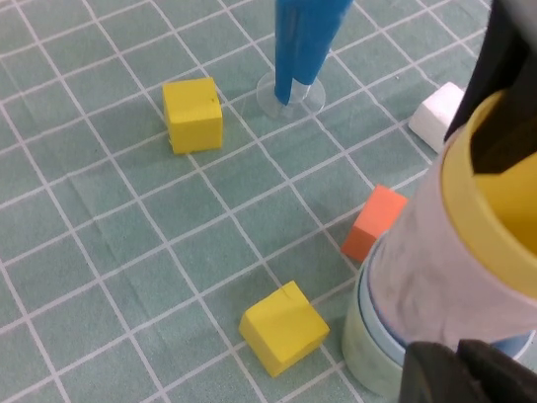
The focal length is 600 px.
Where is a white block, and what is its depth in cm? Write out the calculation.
Position in the image: (432, 118)
Endpoints: (424, 140), (445, 84)
Size in the image = sqrt((445 - 424)^2 + (140 - 84)^2) = 60 px
Real size: about 4.4 cm
Depth = focal length * real size / size in the image = 600 * 4.4 / 60 = 44.0 cm
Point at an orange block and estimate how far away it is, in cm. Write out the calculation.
Position in the image: (380, 212)
Endpoints: (352, 257), (393, 191)
Size in the image = sqrt((393 - 352)^2 + (257 - 191)^2) = 78 px
Real size: about 5.1 cm
Depth = focal length * real size / size in the image = 600 * 5.1 / 78 = 39.2 cm
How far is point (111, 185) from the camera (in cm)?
43.9
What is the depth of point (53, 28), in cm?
51.5
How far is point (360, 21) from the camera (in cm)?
53.7
